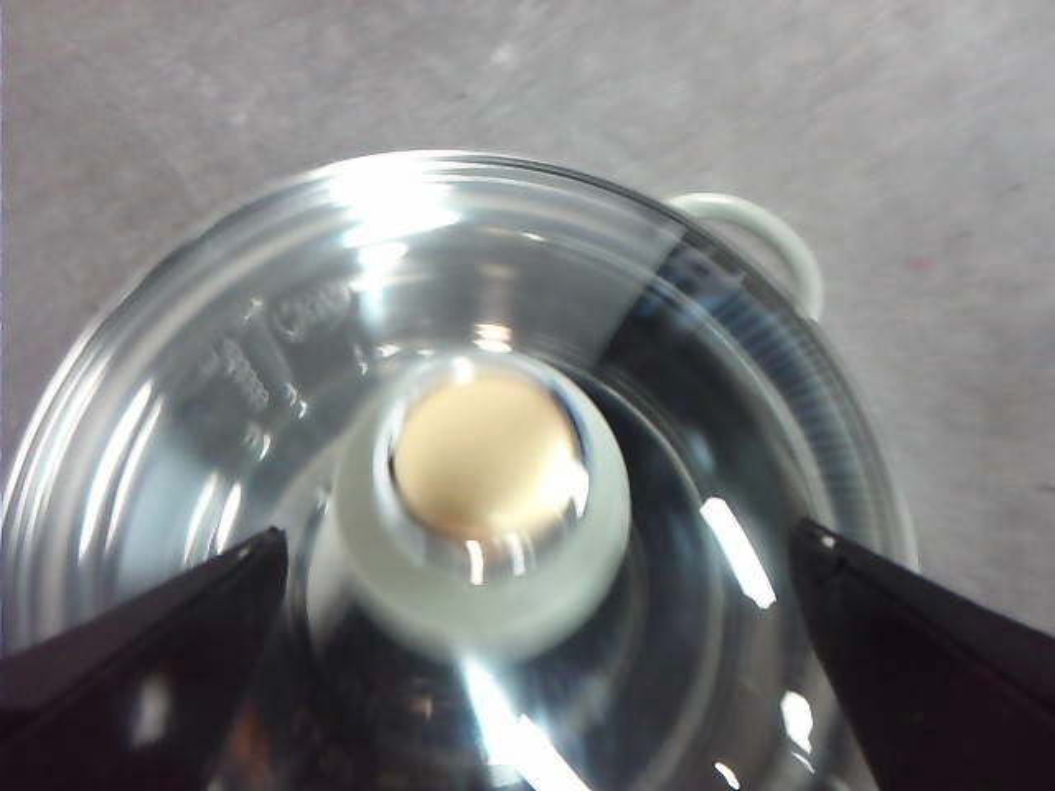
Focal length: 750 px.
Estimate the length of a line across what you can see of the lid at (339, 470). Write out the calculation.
Physical size ≈ 24.9 cm
Endpoints: (14, 469), (886, 474)
Apparent size = √((886 - 14)² + (474 - 469)²) = 872 px
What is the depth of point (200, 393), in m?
0.237
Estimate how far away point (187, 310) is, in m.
0.230
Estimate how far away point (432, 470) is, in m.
0.160
